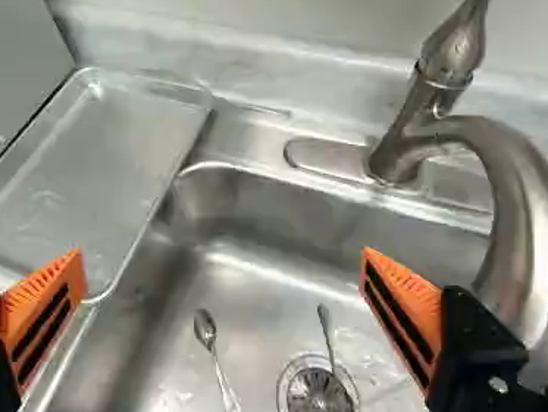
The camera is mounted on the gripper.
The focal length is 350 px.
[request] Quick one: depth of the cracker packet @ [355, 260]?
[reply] I can't see the cracker packet here.
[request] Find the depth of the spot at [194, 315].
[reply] 55.7cm
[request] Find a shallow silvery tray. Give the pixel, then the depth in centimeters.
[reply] [81, 161], 44.2cm
